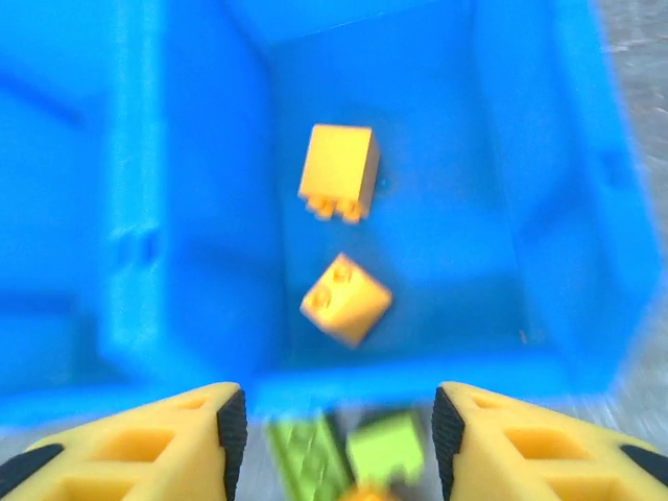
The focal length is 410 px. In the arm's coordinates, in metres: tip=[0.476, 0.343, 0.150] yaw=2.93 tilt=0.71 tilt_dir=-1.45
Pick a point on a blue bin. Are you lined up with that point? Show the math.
Blue bin: pixel (543, 209)
Where the gripper would land, going straight down: (390, 371)
Error right in the picture ≈ 0.062 m
Error up in the picture ≈ 0.060 m
Picture right, in the arm's axes = (cos(yaw), sin(yaw)) = (cos(2.93), sin(2.93)) = (-0.978, 0.210)
Picture up, in the arm's axes = (-sin(yaw), cos(yaw)) = (-0.210, -0.978)
Move = error right * picture right + error up * picture up = 0.062 * (-0.978, 0.210) + 0.060 * (-0.210, -0.978) = (-0.073, -0.046) m
Target = tip + move = (0.476, 0.343) + (-0.073, -0.046) = (0.403, 0.297) m
Distance to move = sqrt((-0.073)^2 + (-0.046)^2) = 0.086 m
Lined up (within 0.02 m)? 0.086 >= 0.02, so no
